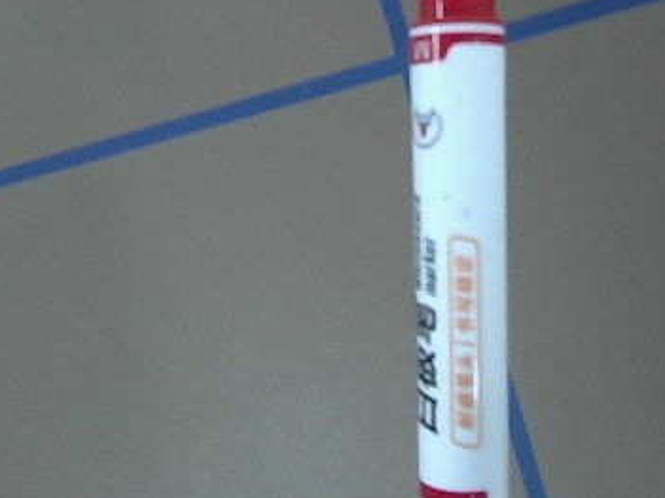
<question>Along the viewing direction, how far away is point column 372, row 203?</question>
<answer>It's about 46.3 cm away.</answer>
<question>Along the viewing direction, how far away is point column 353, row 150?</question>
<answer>It's about 45.9 cm away.</answer>
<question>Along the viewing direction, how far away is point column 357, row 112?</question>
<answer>It's about 45.2 cm away.</answer>
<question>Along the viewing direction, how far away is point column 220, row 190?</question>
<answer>It's about 48.9 cm away.</answer>
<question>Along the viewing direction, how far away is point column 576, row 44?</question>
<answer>It's about 40.8 cm away.</answer>
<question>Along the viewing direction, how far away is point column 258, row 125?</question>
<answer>It's about 47.2 cm away.</answer>
